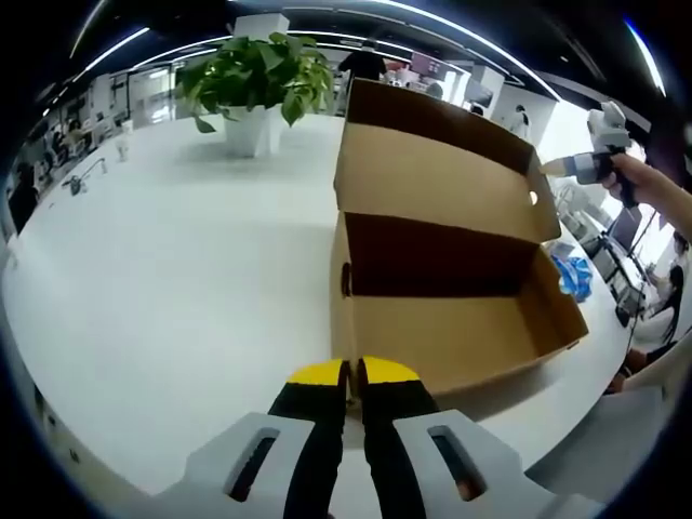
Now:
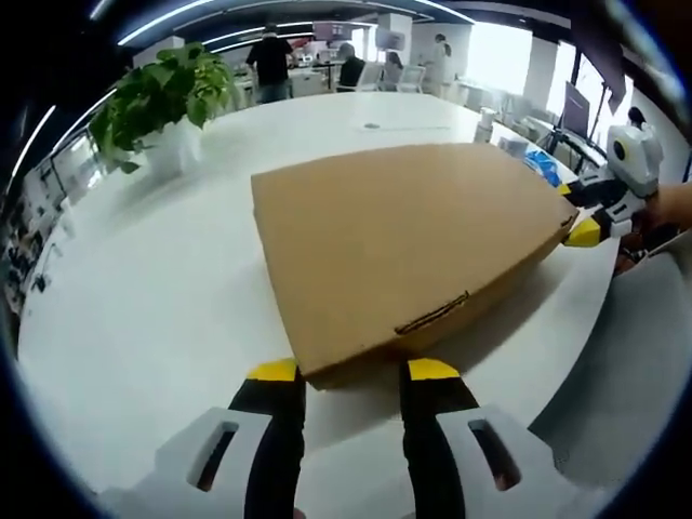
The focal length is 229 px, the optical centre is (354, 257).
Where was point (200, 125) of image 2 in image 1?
[290, 122]
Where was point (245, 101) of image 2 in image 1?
[328, 103]
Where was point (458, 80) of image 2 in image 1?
hidden
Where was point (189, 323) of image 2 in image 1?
[225, 312]
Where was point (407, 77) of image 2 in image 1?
hidden
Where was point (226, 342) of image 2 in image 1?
[258, 345]
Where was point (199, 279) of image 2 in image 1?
[247, 275]
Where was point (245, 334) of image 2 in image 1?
[279, 345]
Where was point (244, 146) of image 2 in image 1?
[322, 156]
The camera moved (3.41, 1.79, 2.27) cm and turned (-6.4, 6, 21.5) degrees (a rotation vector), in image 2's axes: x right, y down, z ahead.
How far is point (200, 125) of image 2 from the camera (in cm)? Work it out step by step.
In image 1: (290, 122)
Lens distortion: too large to triangulate
Depth by eye ~ 28.9 cm
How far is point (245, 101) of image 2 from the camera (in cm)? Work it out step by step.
In image 1: (328, 103)
Lens distortion: too large to triangulate
Depth by eye ~ 239.2 cm
